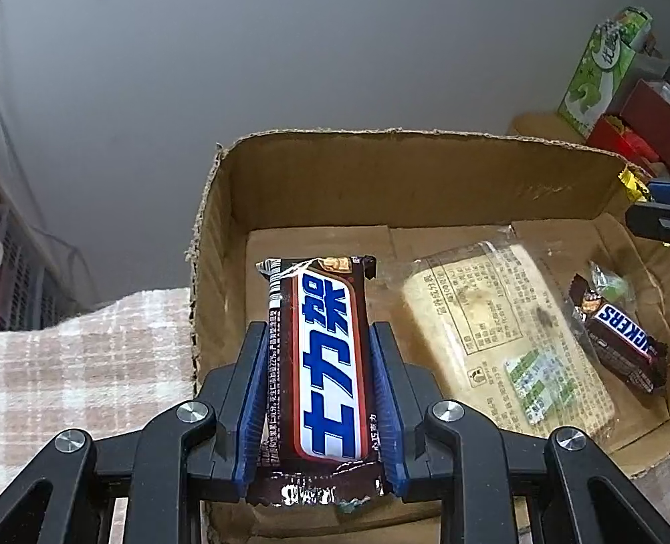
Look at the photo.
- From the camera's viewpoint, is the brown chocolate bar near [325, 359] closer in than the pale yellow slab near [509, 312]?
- yes
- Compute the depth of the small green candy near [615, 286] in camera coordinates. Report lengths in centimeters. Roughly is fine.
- 21 cm
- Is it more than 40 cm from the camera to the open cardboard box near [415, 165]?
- no
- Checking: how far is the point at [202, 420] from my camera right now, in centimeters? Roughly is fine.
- 8 cm
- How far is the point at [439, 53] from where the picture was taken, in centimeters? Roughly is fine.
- 58 cm
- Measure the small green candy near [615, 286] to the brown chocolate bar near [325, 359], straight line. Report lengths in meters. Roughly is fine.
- 0.20 m
